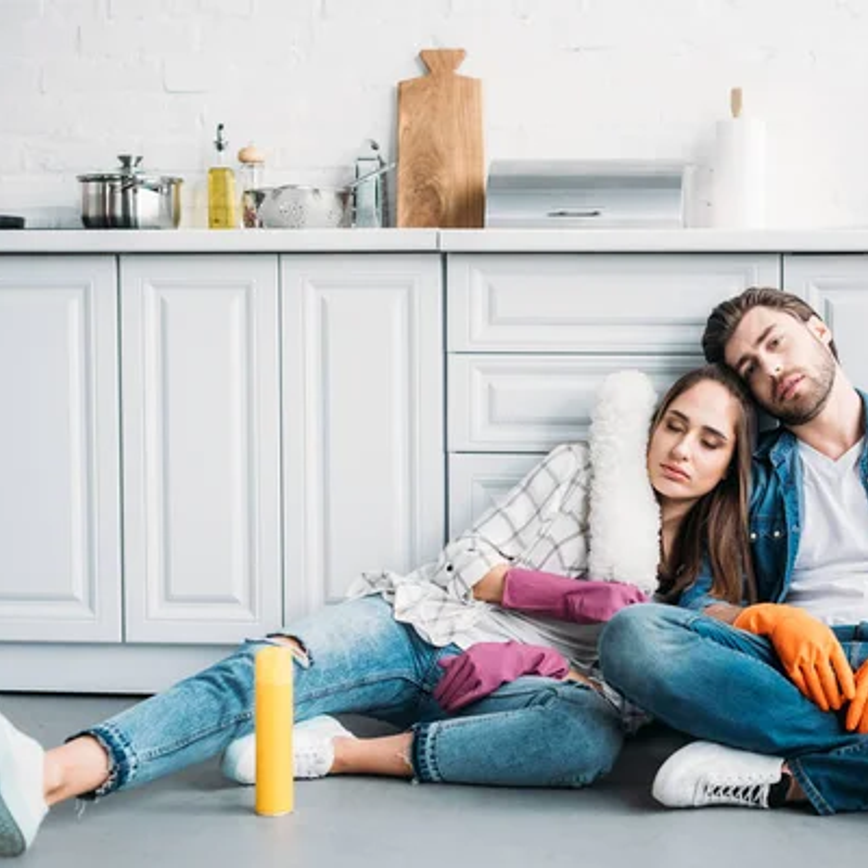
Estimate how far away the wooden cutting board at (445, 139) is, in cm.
315.4
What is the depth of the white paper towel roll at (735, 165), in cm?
301.2
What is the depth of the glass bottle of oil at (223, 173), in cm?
312.9
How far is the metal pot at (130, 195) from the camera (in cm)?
290.6
